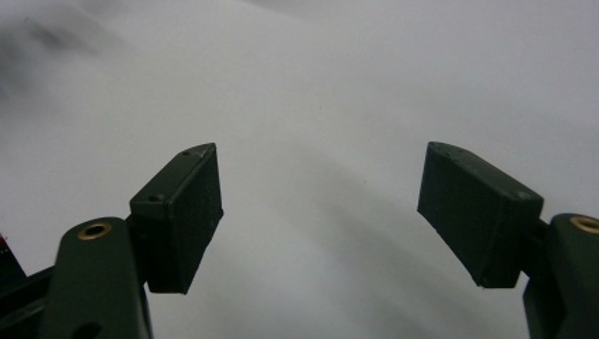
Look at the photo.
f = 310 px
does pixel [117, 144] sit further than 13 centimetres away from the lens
Yep
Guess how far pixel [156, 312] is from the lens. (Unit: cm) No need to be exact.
Roughly 16 centimetres.
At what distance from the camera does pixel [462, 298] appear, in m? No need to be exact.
Roughly 0.13 metres.
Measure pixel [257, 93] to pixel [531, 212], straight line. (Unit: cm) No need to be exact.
18 centimetres
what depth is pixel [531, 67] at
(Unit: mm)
It's about 173 millimetres away.
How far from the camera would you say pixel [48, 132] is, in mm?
Depth: 247 millimetres.
